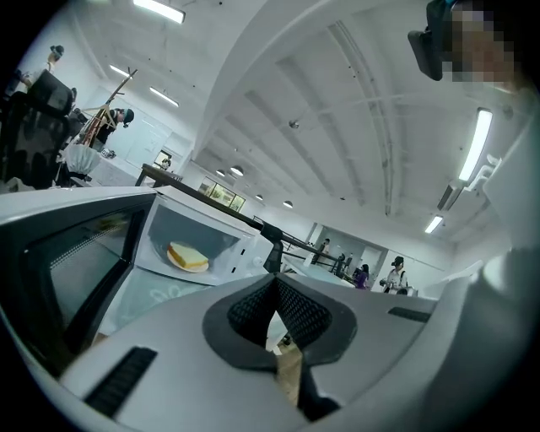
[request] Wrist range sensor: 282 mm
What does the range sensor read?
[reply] The wrist range sensor reads 282 mm.
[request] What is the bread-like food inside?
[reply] The microwave.
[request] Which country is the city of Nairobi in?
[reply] Kenya.
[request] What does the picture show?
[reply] A fisheye view past a gripper's dark jaws shows an open microwave with food inside, in a bright room with people in the background.
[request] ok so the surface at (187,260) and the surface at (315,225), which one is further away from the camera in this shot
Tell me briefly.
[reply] The surface at (315,225).
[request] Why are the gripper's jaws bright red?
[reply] They aren't red; they're black.
